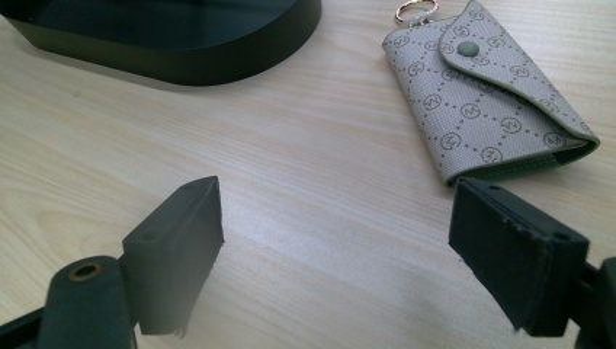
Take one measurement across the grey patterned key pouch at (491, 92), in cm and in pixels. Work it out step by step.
Actual span ≈ 6.1 cm
Endpoints: (419, 124), (540, 71)
Span in pixels = √((540 − 419)² + (124 − 71)²) = 132 px
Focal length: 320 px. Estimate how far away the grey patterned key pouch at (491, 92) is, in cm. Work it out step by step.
Depth = focal length × actual span / span in pixels = 320 × 6.1 / 132 = 14.8 cm
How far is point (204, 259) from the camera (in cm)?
8.4
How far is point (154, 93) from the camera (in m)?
0.22
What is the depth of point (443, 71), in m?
0.16
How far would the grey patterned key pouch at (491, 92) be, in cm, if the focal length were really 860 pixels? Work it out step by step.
Depth = focal length × actual span / span in pixels = 860 × 6.1 / 132 = 39.7 cm
